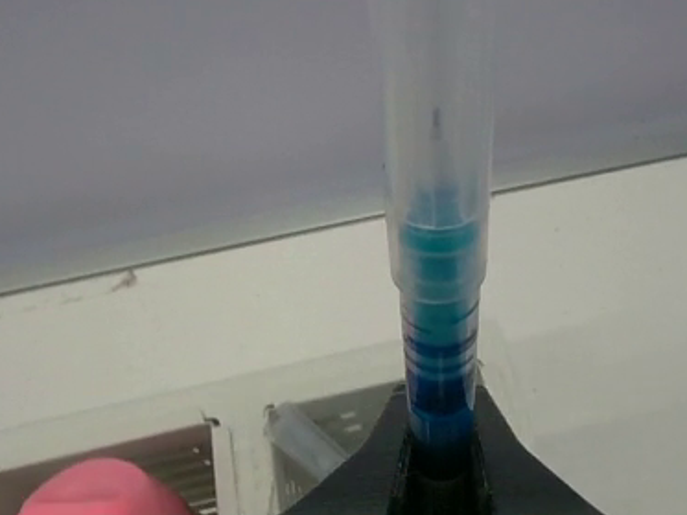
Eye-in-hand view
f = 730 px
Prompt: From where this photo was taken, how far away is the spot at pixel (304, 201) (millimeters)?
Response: 500 mm

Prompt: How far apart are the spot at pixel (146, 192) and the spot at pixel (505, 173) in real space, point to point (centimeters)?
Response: 23.2 cm

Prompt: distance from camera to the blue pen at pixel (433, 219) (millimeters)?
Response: 90 mm

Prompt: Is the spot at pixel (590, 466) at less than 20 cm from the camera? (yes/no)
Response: No

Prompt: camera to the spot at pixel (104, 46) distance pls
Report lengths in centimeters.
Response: 39.7 cm

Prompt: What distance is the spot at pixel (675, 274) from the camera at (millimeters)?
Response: 406 mm

